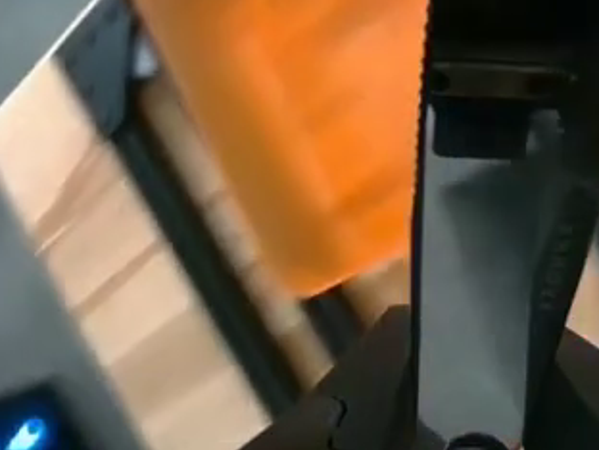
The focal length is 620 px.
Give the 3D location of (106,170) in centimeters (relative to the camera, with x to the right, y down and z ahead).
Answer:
(-11.5, -3.3, 40.4)

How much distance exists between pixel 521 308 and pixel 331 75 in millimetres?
254

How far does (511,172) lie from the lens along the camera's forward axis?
0.219 ft

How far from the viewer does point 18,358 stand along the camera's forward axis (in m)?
1.86

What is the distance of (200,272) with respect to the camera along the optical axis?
1.160 feet

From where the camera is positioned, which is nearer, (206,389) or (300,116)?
(300,116)

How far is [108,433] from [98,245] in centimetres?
143.7

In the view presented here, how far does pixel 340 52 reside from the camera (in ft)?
1.01

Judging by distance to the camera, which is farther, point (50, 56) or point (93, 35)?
point (50, 56)

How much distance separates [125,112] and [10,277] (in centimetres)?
162.2

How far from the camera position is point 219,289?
0.35 m

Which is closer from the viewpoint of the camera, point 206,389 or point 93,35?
point 93,35

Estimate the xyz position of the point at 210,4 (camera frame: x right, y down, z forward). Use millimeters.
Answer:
(-43, -110, 323)

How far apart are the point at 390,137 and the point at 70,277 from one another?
246 mm

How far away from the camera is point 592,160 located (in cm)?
6.3

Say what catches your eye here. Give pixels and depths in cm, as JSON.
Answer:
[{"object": "green-handled knife", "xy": [475, 289], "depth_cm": 7.5}]

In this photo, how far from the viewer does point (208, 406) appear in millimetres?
391

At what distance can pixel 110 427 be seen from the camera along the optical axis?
1.70 m
